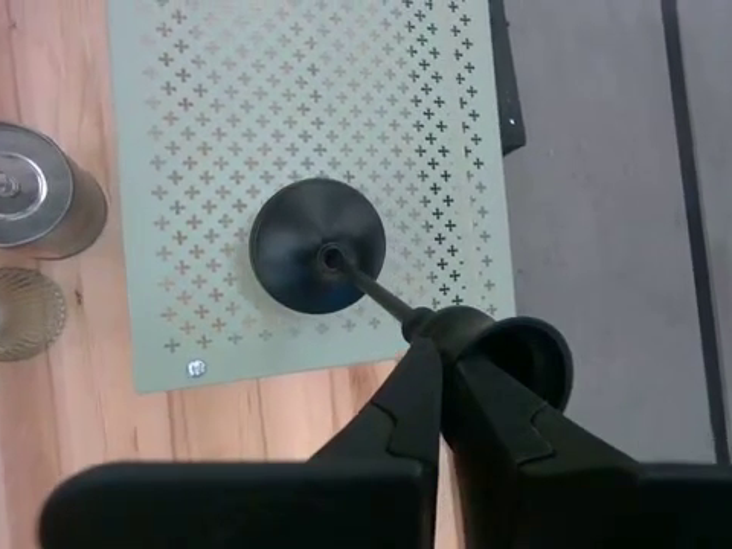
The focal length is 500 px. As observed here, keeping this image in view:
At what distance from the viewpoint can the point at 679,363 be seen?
1531mm

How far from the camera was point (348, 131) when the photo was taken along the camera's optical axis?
0.977 ft

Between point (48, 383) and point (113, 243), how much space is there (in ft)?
0.372

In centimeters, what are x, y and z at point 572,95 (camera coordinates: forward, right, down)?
(149.5, 63.6, -55.1)

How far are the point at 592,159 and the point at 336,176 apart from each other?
143.2 centimetres

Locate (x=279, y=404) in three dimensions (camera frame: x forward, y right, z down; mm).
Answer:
(425, -72, 110)

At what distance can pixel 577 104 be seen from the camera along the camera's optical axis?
149.6 cm

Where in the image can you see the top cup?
[531,362]

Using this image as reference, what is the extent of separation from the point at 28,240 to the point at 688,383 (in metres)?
1.790

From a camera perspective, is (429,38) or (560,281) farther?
(560,281)

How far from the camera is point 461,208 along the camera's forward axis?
12.40 inches

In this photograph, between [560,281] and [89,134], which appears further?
[560,281]

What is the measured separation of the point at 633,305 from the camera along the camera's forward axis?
149.6 cm

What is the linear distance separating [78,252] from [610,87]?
1627 millimetres

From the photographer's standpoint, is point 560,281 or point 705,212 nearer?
point 560,281

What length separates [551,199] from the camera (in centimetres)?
144.3

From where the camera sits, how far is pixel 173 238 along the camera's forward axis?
0.877ft

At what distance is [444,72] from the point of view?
318 mm
